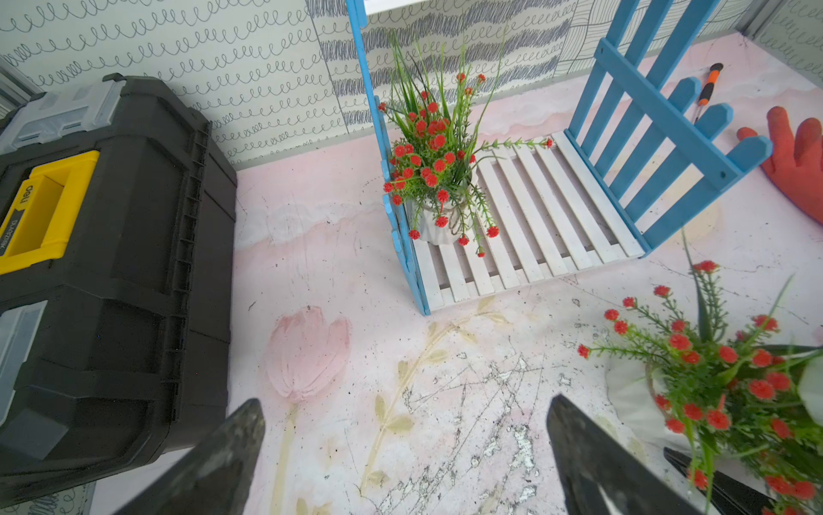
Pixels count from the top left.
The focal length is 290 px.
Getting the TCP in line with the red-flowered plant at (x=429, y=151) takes 0.8in to the right and 1.9in up.
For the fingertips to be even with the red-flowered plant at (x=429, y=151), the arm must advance 7.6in.
